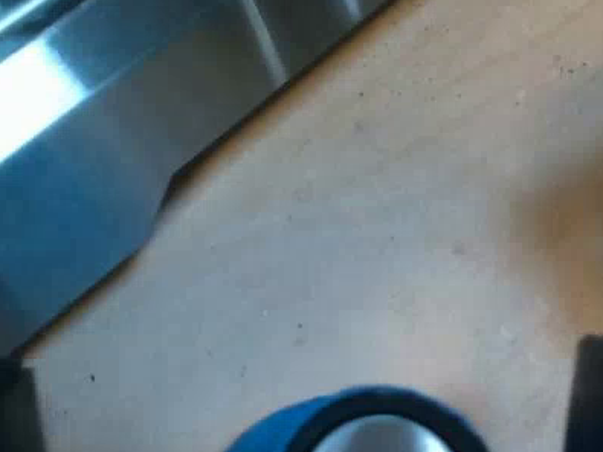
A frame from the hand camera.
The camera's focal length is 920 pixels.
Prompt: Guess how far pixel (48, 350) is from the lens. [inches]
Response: 6.7

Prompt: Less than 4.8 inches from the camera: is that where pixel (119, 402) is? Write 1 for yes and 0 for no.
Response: 0

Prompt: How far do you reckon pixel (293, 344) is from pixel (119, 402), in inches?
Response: 1.3

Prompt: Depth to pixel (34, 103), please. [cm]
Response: 13.0

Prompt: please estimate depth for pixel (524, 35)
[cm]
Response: 20.1

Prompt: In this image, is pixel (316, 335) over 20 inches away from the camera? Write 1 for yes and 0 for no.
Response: 0

